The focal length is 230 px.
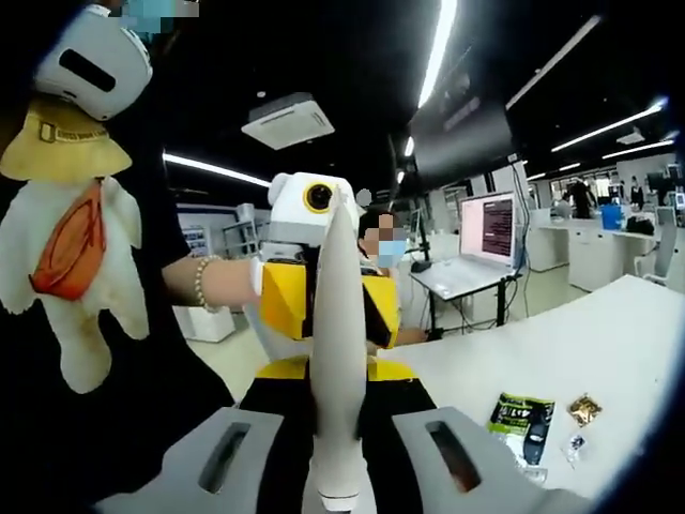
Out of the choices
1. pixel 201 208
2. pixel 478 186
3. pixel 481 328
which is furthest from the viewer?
pixel 201 208

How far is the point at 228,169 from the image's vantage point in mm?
3702

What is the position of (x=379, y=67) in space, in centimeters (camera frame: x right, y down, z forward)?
(43.9, -207.4, 179.6)

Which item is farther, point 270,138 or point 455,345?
point 270,138

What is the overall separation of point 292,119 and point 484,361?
114.78 inches

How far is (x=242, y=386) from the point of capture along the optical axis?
1632 mm

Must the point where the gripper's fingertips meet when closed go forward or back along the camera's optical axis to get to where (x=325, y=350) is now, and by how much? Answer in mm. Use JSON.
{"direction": "back", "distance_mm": 54}

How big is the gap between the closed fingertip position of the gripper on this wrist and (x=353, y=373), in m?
0.059

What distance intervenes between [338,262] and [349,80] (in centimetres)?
281.1

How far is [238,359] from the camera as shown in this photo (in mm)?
2140

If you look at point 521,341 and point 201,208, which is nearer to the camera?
point 521,341

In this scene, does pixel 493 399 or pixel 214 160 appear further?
pixel 214 160

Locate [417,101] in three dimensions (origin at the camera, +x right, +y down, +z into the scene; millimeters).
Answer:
(1071, -2135, 2405)

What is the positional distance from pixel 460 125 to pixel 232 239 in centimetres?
579.1

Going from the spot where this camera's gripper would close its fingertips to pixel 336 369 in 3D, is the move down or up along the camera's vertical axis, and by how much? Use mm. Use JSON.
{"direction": "up", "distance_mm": 17}

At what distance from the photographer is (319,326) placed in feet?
0.252

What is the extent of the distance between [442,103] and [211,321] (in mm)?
3152

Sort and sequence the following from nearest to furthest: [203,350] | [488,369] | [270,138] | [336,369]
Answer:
[336,369], [488,369], [203,350], [270,138]

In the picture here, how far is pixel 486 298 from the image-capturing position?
5.852 ft

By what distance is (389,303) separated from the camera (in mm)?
102

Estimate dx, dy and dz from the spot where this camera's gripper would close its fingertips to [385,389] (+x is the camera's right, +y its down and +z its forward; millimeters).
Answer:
(6, -6, -53)

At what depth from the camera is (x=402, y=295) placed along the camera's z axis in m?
1.901

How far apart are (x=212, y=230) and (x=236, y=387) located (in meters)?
4.434

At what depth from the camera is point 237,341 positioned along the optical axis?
2625 mm

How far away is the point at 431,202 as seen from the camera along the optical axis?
5.078 metres

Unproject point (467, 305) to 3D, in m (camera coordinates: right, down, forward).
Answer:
(1.244, 0.460, 1.921)

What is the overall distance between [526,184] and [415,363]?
4.768 meters
